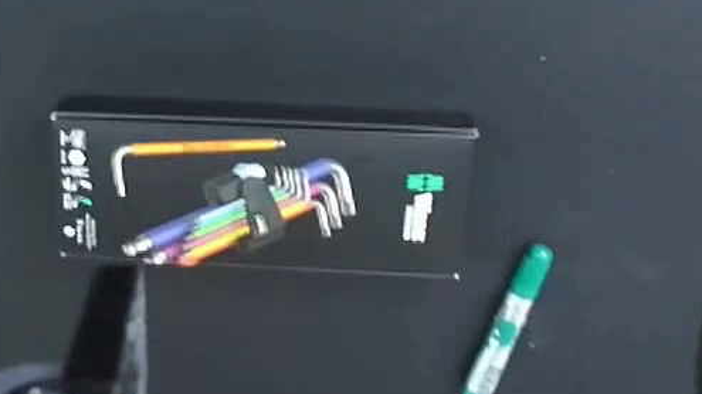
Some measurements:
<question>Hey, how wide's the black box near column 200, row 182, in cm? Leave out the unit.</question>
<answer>9.5</answer>
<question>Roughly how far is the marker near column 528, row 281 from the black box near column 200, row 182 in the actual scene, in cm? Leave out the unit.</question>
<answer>21.3</answer>
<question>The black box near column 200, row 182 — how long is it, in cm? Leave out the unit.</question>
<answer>24.0</answer>
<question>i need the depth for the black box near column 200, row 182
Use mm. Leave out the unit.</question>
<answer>610</answer>
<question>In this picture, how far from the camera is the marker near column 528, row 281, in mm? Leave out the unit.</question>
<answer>642</answer>
